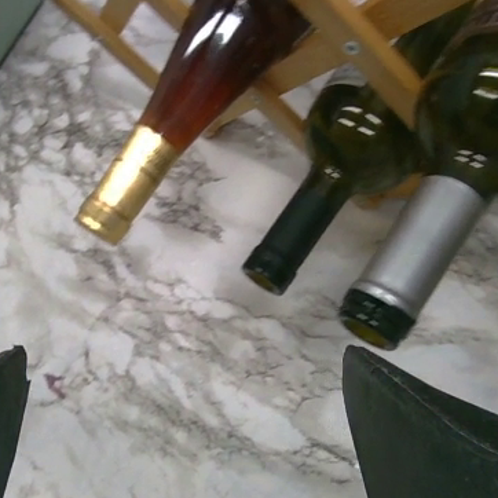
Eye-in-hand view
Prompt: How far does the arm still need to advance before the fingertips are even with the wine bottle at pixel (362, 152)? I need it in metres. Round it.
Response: Roughly 0.17 metres

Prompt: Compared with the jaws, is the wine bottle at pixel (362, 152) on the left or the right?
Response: Right

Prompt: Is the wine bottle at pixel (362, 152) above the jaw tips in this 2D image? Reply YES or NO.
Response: YES

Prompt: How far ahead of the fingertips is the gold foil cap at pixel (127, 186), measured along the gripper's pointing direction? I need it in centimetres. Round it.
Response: Roughly 15 centimetres

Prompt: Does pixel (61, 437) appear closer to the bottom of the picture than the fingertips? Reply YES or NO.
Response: YES

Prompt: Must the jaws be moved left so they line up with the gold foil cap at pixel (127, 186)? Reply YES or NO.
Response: YES

